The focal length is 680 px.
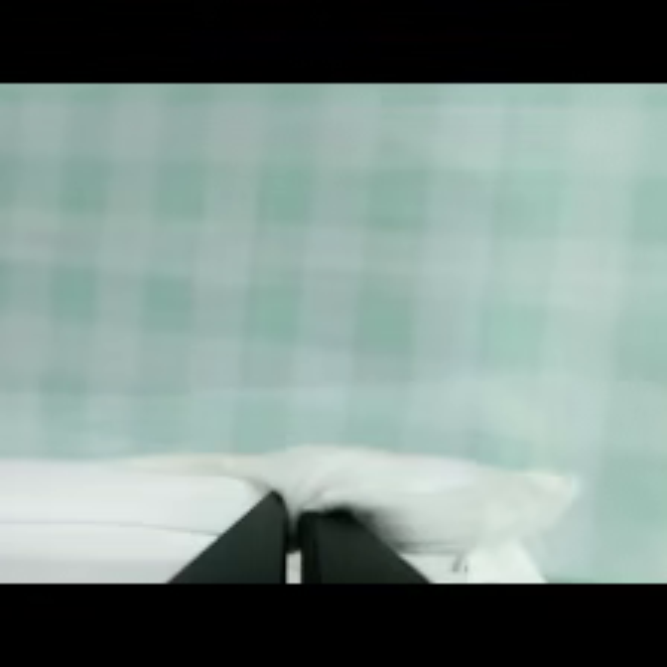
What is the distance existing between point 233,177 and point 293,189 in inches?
1.69

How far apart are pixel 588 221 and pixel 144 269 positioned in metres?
0.290

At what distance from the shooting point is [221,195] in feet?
1.547

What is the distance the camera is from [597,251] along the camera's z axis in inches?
16.05

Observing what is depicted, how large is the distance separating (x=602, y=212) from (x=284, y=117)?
21.0 centimetres

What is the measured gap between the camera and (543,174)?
0.414 m

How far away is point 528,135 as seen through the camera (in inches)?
16.36

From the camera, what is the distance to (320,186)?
0.455 metres

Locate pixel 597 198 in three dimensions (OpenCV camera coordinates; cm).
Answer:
(18.2, -10.2, 40.6)

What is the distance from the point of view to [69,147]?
492 mm

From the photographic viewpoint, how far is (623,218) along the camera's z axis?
0.402 metres

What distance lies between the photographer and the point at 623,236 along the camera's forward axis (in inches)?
15.87

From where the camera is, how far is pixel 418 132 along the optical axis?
0.434 metres

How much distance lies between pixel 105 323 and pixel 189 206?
0.102 metres

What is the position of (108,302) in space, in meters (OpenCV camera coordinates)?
(-0.129, -0.049, 0.487)

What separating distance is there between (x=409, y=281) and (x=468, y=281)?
37 millimetres

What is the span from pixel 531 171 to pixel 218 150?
20.5cm

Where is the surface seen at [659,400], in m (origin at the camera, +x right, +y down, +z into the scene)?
(0.216, 0.017, 0.399)
